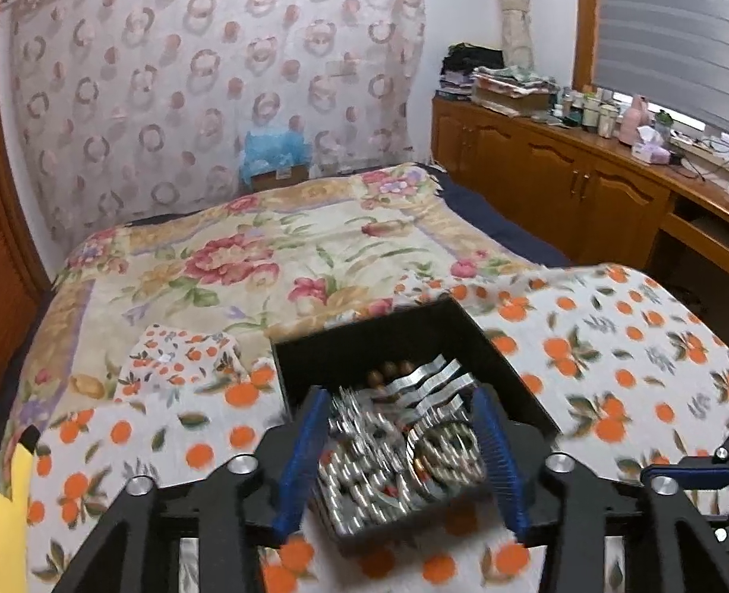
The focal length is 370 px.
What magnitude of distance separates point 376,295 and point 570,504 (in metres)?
0.738

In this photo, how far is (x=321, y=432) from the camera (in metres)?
0.107

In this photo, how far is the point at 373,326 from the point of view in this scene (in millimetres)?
240

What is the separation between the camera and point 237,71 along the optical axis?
152.3 centimetres

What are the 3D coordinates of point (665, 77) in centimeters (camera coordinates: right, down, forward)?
(130.9, -101.2, 98.9)

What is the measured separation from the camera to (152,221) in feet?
3.837

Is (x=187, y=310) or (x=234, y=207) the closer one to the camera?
(x=187, y=310)

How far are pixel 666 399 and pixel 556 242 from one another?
1407 millimetres

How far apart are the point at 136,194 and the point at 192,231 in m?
0.890

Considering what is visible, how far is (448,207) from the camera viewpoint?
1.178m

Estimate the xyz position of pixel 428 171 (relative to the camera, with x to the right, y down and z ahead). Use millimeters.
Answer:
(245, -497, 1378)

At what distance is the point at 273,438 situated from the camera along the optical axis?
9.4 cm

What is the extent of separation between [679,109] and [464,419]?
69.92 inches

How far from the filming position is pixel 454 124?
1.907m

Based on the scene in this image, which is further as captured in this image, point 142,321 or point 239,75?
point 239,75

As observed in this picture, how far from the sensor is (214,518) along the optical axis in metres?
0.060

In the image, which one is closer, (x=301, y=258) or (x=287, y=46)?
(x=301, y=258)
